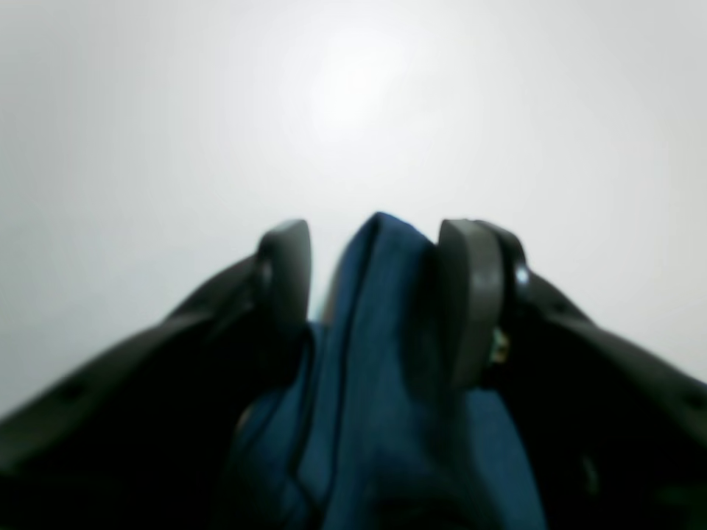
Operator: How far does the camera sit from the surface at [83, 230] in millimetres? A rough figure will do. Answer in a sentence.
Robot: The z-distance from the camera to the surface at [83, 230] is 125 mm.
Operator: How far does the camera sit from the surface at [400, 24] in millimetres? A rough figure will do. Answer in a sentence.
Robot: The z-distance from the camera to the surface at [400, 24] is 134 mm.
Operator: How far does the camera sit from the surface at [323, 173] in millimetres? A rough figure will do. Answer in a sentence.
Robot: The z-distance from the camera to the surface at [323, 173] is 132 mm.
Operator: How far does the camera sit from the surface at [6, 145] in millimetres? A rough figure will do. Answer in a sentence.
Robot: The z-distance from the camera to the surface at [6, 145] is 123 mm.
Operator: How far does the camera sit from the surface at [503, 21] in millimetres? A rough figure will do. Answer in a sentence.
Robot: The z-distance from the camera to the surface at [503, 21] is 137 mm.
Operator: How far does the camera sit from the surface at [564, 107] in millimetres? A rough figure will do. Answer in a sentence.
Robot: The z-distance from the camera to the surface at [564, 107] is 140 mm.
